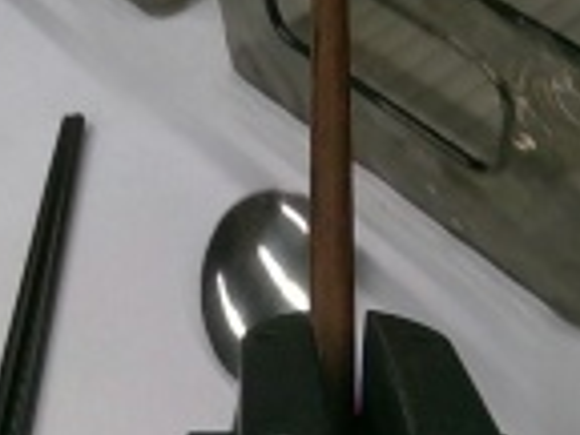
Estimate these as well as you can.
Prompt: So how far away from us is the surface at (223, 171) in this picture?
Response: 26.3 cm from the camera.

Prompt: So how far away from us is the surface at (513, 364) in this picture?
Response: 20.9 cm from the camera.

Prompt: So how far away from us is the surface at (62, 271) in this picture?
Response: 24.5 cm from the camera.

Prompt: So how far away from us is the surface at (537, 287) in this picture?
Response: 21.8 cm from the camera.

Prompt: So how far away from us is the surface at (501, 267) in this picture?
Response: 22.6 cm from the camera.

